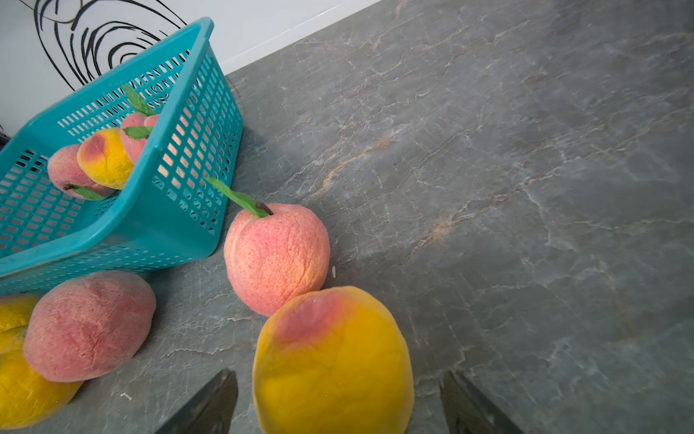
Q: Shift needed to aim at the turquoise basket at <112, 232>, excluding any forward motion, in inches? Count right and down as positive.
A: -5.6, -0.5
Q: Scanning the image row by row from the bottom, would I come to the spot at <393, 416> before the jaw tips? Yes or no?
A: Yes.
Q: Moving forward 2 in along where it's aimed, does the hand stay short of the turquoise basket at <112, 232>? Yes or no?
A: Yes.
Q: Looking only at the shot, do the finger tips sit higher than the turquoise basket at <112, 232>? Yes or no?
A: No.
